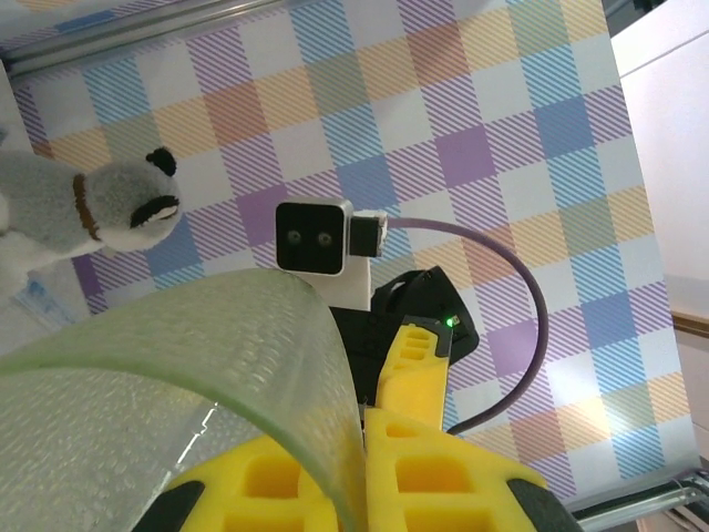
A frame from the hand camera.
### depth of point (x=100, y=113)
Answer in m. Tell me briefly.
In this image, the depth of point (x=100, y=113) is roughly 0.710 m.

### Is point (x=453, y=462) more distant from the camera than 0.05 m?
Yes

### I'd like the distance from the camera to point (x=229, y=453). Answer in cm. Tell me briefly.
Point (x=229, y=453) sits 7.0 cm from the camera.

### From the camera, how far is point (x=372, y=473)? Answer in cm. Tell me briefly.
Seen from the camera, point (x=372, y=473) lies at a depth of 6.4 cm.

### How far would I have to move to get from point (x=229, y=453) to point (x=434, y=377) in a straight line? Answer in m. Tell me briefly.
Straight-line distance, point (x=229, y=453) to point (x=434, y=377): 0.120 m.

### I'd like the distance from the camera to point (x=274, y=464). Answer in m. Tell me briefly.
The z-distance from the camera to point (x=274, y=464) is 0.071 m.

